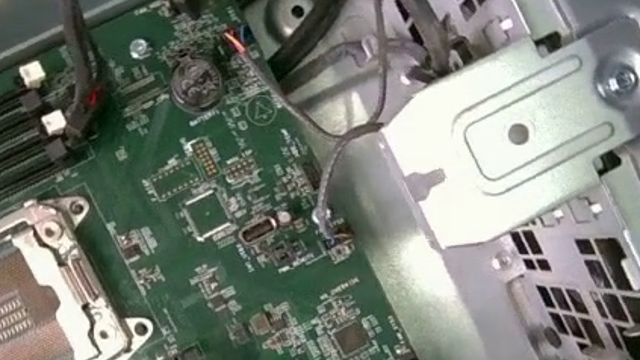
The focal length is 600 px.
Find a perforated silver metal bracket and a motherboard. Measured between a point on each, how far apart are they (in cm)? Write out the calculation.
Perforated silver metal bracket: at (504, 139), depth ≈ 17.5 cm
Motherboard: at (94, 328), depth ≈ 24.1 cm
Offset across the image ≈ 15.9 cm
Depth offset = 24.1 − 17.5 = 6.6 cm
Straight-line distance = √(offset across the image² + depth offset²) = √(15.9² + 6.6²) = 17.2 cm
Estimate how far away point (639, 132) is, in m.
0.18
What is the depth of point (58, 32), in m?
0.24
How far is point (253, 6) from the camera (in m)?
0.27
